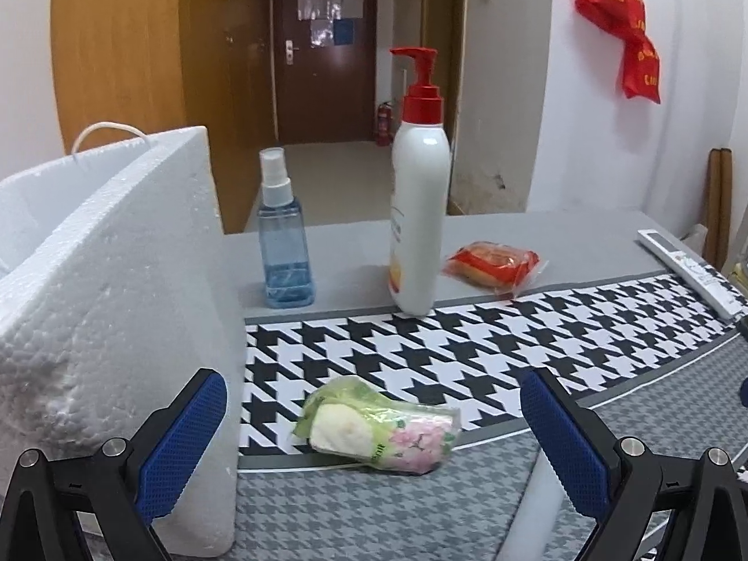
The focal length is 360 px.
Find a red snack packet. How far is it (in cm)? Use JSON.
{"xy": [492, 265], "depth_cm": 31.2}
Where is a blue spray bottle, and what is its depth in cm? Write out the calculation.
Location: (283, 234)
Edges: (258, 230), (304, 225)
Apparent span = sqrt((304 - 258)^2 + (230 - 225)^2) = 46 px
True span: about 3.5 cm
Depth = focal length * true span / apparent span = 360 * 3.5 / 46 = 27.4 cm
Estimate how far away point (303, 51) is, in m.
3.064
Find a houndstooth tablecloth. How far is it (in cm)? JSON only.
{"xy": [543, 327], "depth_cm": 27.2}
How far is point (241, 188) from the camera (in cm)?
195.3
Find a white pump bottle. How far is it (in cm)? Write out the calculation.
Location: (419, 206)
Edges: (393, 181), (449, 182)
Apparent span = sqrt((449 - 393)^2 + (182 - 181)^2) = 56 px
True span: about 3.8 cm
Depth = focal length * true span / apparent span = 360 * 3.8 / 56 = 24.4 cm
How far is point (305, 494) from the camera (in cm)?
16.3
